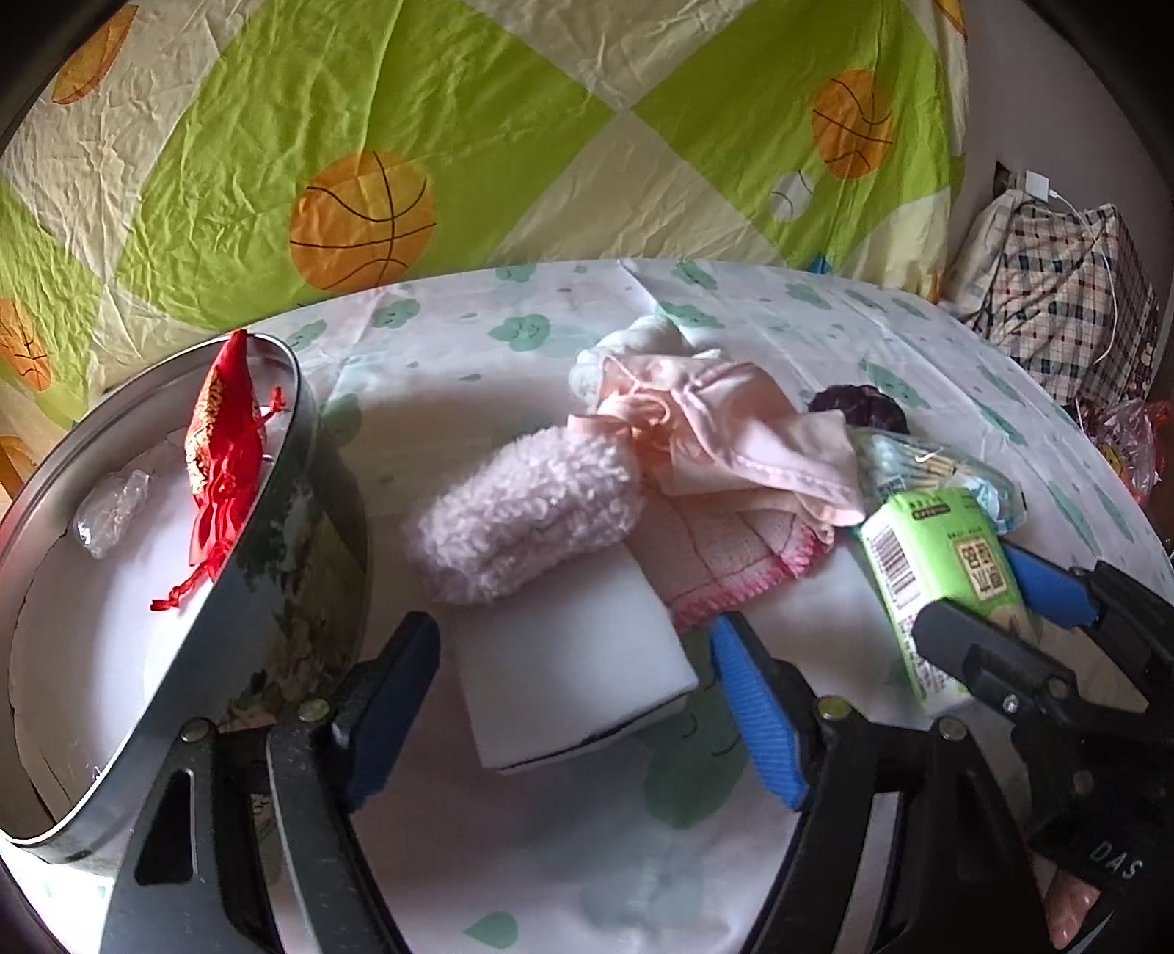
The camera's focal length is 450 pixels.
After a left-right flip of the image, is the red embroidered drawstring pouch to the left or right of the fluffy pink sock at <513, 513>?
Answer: right
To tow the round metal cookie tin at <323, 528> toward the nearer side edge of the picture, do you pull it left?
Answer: yes
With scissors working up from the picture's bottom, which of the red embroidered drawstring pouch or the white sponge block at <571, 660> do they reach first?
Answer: the white sponge block
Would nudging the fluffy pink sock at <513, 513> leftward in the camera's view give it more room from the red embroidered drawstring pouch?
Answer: no
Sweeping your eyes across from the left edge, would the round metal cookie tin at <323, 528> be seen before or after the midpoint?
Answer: before
